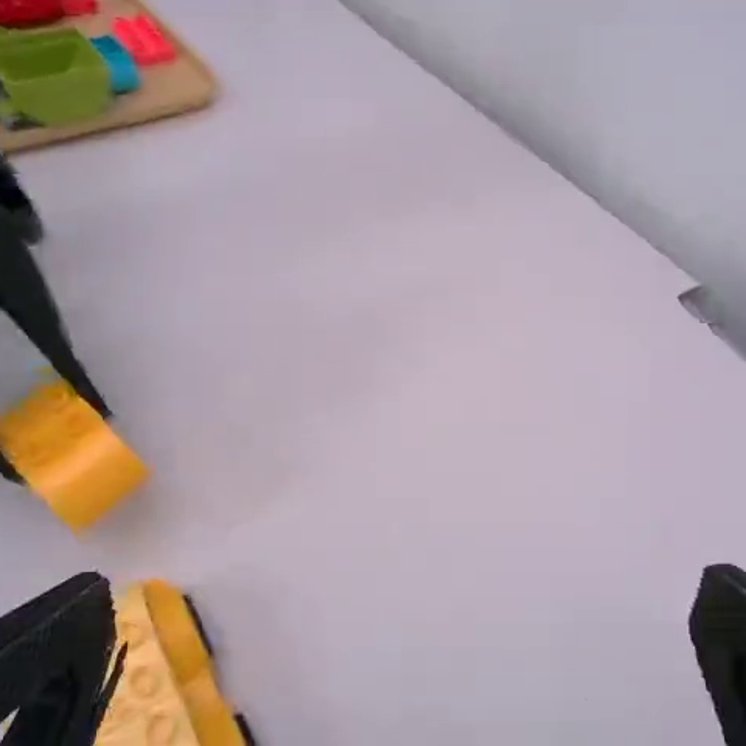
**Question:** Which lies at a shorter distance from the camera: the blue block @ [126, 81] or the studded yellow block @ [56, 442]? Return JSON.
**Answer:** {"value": "studded yellow block"}

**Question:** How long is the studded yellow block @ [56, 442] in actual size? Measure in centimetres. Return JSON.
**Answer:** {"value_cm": 5.4}

